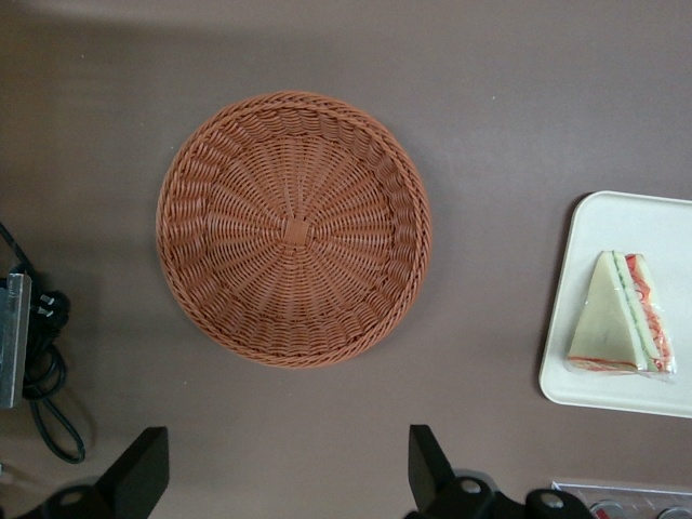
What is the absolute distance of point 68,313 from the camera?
0.52 meters

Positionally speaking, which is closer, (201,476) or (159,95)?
(159,95)

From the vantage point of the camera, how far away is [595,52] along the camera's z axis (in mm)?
462

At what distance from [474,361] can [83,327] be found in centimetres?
49.1

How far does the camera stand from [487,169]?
48.5 centimetres

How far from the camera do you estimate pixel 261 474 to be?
0.55 metres

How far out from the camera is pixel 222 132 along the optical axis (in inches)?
16.90

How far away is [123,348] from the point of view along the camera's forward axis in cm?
52.5

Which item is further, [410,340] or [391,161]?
[410,340]

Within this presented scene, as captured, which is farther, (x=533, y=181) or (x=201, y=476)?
(x=201, y=476)

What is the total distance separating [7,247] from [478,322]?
58.0 centimetres

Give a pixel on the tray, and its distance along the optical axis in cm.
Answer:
[604,385], 52.8 cm

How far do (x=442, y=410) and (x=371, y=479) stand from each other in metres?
0.14

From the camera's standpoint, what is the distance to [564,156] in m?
0.48

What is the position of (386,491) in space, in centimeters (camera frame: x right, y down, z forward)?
(5.0, 30.2, 55.7)

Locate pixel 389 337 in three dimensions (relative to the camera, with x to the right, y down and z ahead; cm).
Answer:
(5.0, 9.0, 52.1)

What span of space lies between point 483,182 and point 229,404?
0.42 m

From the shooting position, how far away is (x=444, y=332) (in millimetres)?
519
